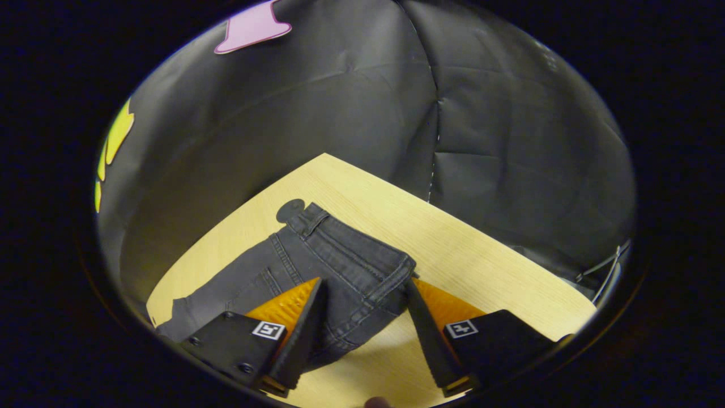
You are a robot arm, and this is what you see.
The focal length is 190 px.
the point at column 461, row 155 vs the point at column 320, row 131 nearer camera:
The point at column 320, row 131.
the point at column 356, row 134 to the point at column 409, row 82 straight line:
9.7 inches.
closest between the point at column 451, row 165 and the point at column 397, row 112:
The point at column 397, row 112.
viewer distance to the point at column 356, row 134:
16.2 inches.
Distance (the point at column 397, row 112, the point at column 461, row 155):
10.7 inches.
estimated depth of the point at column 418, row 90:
16.0 inches.
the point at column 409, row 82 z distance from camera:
15.0 inches.
